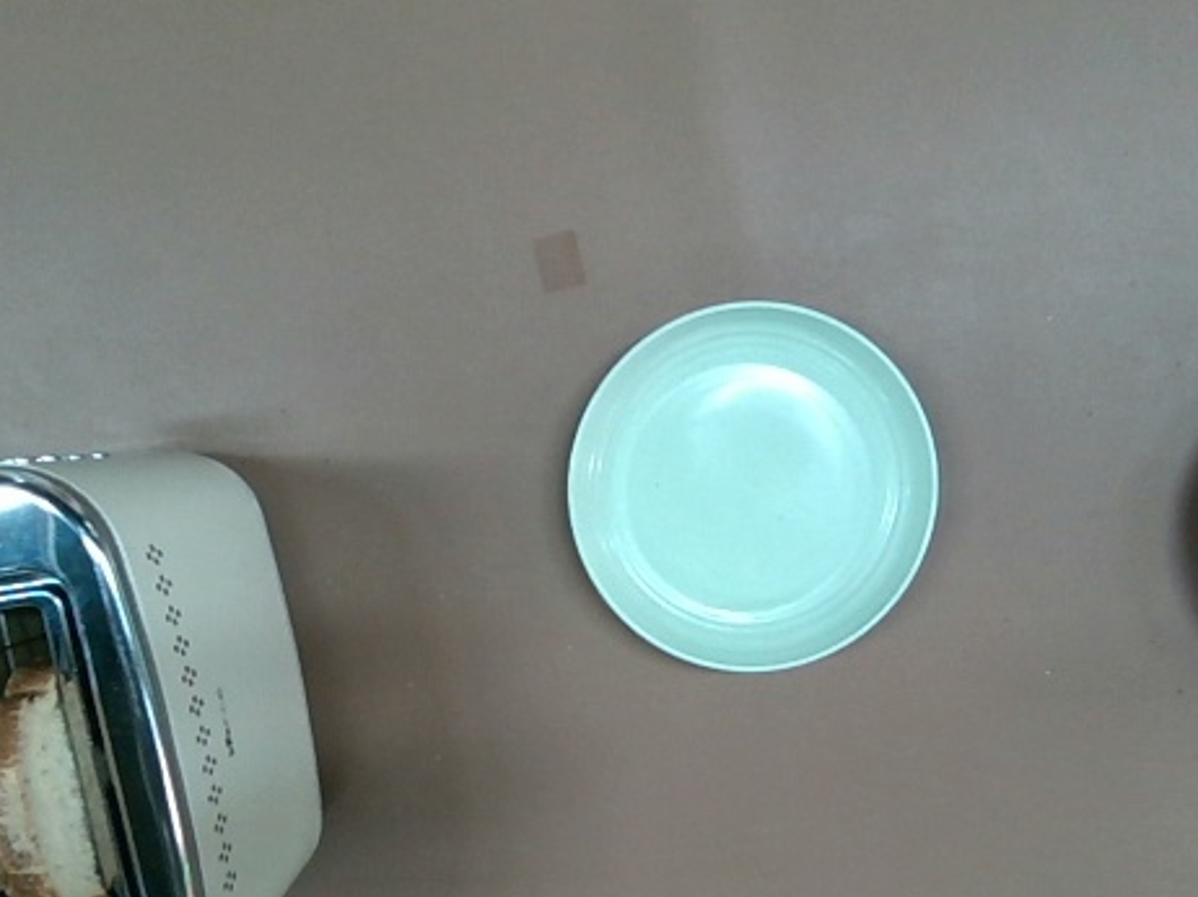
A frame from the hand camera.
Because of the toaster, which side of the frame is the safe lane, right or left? Right.
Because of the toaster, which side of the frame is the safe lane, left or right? Right.
